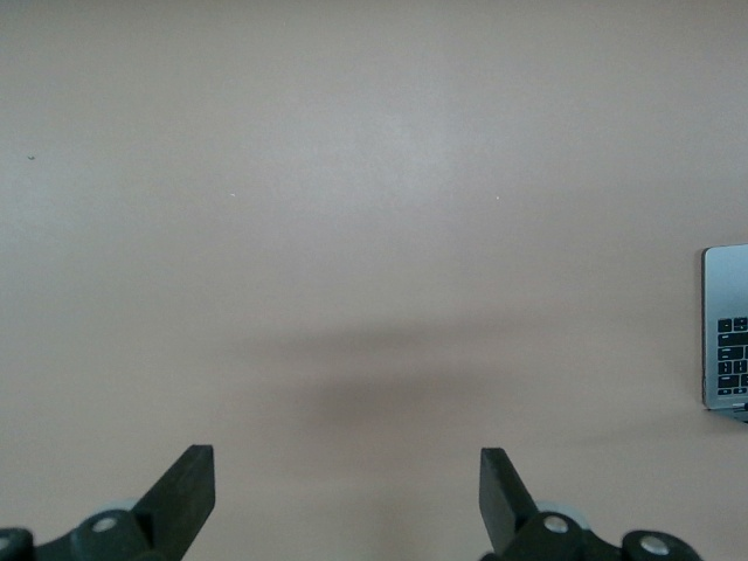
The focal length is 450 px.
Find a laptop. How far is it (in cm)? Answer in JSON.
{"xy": [722, 263], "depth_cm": 55.6}
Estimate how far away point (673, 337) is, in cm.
57.3
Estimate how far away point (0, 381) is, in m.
0.603
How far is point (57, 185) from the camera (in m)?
0.570
